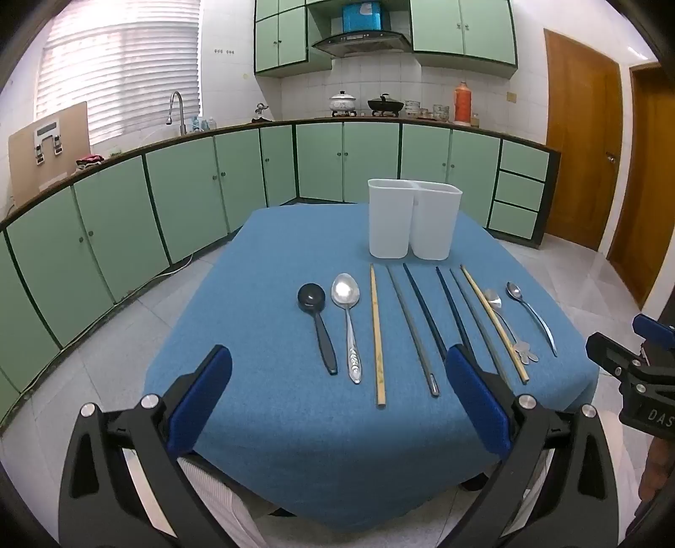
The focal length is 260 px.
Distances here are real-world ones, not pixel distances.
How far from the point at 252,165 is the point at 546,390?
1955mm

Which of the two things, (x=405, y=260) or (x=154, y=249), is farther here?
(x=154, y=249)

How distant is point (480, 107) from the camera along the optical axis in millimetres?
1626

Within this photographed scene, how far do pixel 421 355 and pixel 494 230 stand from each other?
182.5cm

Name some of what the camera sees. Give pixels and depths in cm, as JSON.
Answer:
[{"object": "black spoon", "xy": [316, 316], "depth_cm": 30.5}, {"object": "small steel spoon", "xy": [531, 314], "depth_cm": 29.8}, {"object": "large steel spoon", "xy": [348, 320], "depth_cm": 30.1}, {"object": "white two-compartment holder", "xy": [413, 219], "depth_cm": 39.8}, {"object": "blue table", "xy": [261, 329], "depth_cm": 29.5}]

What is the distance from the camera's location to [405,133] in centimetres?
161.7

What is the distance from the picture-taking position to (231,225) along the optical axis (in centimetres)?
166.3

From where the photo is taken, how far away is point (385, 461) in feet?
0.568

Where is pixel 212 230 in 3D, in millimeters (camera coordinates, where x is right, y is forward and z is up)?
(-826, 1529, 303)

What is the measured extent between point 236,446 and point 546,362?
1.140 ft

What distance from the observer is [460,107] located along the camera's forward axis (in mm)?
1381

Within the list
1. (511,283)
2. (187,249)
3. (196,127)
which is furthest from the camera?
(196,127)

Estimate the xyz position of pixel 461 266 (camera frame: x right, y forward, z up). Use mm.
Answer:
(204, 399, 17)

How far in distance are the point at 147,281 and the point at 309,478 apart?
4.855 feet

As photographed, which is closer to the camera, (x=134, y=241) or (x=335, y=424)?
(x=335, y=424)

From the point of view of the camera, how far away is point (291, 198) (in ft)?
7.378

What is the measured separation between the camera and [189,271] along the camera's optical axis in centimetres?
136.7

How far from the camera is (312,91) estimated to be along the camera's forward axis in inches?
86.40
